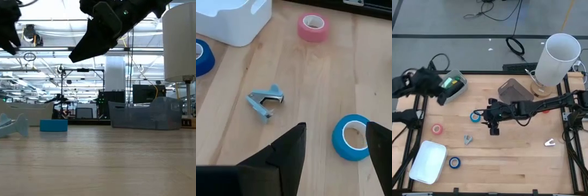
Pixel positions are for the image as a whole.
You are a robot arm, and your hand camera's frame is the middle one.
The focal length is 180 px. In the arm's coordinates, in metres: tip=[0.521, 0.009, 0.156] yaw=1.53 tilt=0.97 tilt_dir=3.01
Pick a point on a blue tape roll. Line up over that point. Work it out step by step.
Blue tape roll: at (352, 135)
Where the gripper would land: (310, 176)
Offset right in the picture ≈ 0.062 m
Offset up in the picture ≈ 0.061 m
Picture right, in the arm's axes = (cos(yaw), sin(yaw)) = (cos(1.53), sin(1.53)) = (0.041, 0.999)
Picture up, in the arm's axes = (-sin(yaw), cos(yaw)) = (-0.999, 0.041)
Move = offset right · picture right + offset up · picture up = 0.062 · (0.041, 0.999) + 0.061 · (-0.999, 0.041) = (-0.058, 0.064) m
Target = tip + move = (0.521, 0.009) + (-0.058, 0.064) = (0.463, 0.073) m
Distance to move = √((-0.058)² + 0.064²) = 0.086 m
Lined up before the move (within 0.02 m)? 0.086 ≥ 0.02, so no
